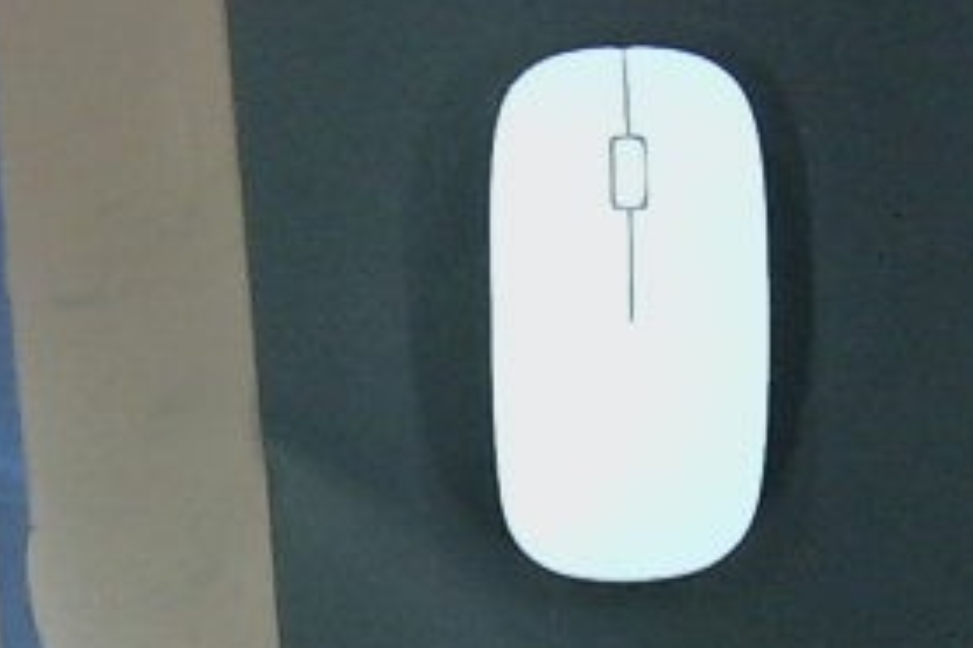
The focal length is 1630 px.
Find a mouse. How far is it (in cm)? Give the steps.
Location: (628, 152)
Edge pixels: (630, 47), (630, 583)
Apparent span = 583 - 47 = 536 px
Real span ≈ 11.2 cm
Distance = focal length · real span / apparent span = 1630 · 11.2 / 536 = 34.1 cm
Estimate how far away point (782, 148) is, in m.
0.354
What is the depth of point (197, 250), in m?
0.357
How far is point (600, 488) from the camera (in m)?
0.344
